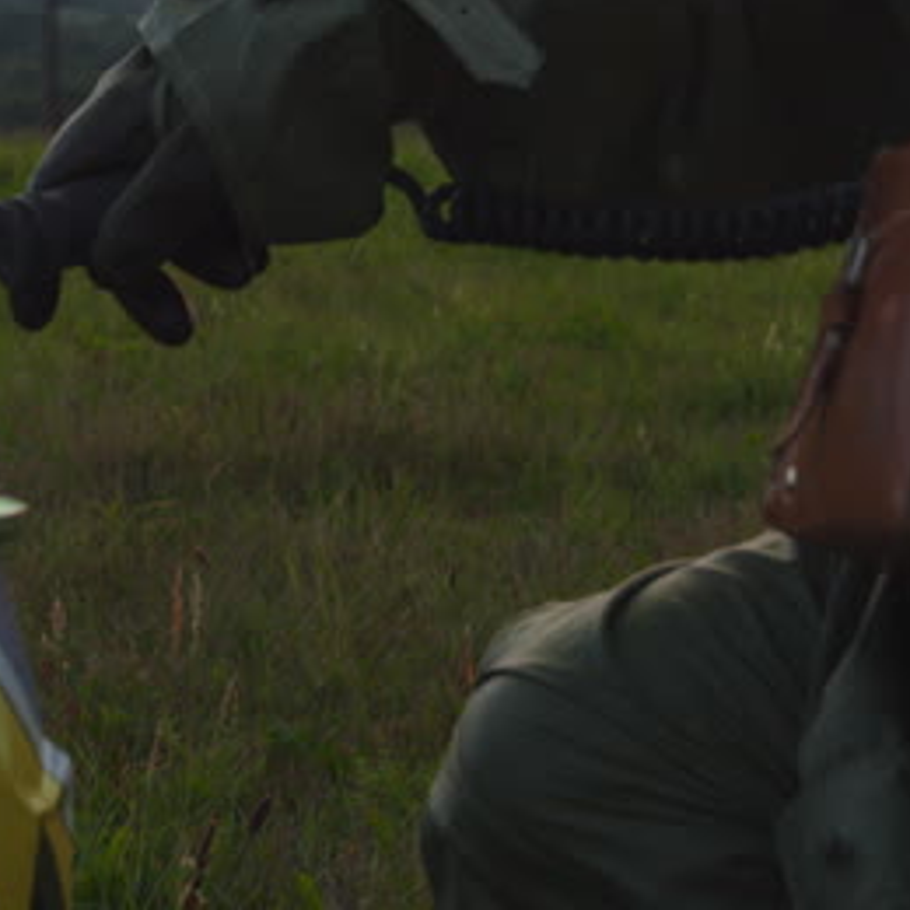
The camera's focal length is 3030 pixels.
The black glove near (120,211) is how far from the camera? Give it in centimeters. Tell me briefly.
Measured from the camera, the black glove near (120,211) is 169.3 cm away.

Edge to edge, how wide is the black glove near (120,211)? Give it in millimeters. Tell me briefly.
Width-wise, the black glove near (120,211) comes in at 133 mm.

